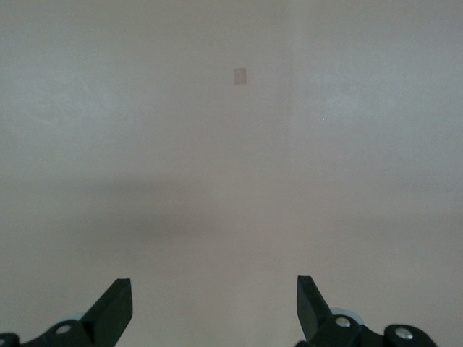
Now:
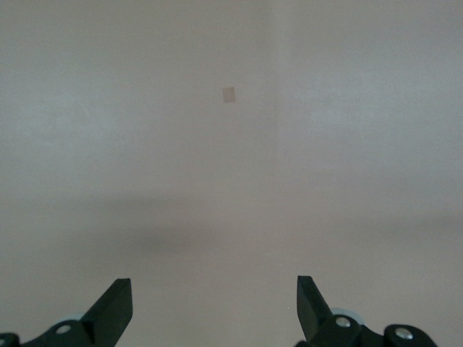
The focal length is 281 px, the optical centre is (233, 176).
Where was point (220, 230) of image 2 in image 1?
[225, 220]
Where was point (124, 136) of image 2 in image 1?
[126, 117]
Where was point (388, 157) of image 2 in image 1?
[405, 149]
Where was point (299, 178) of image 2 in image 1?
[311, 168]
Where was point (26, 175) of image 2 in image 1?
[21, 155]
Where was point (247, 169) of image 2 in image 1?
[257, 156]
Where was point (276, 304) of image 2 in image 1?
[281, 298]
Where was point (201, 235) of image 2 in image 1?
[205, 224]
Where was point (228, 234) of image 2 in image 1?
[234, 224]
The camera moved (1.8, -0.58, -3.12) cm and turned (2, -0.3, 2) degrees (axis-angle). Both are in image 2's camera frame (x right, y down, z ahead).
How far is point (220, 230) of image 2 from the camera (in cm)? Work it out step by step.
In image 1: (225, 220)
Lens distortion: small
Corrected for the turn = (225, 220) rotated by (-2, 0.3, -2) degrees = (228, 230)
Disparity in x = 228 − 220 = 8 px, too small to triangulate
Depth ≈ 59.4 cm
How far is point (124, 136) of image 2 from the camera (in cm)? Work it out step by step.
In image 1: (126, 117)
Lens distortion: small
Corrected for the turn = (126, 117) rotated by (-2, 0.3, -2) degrees = (127, 131)
Disparity in y = 131 − 136 = -5 px, too small to triangulate
Depth ≈ 57.5 cm
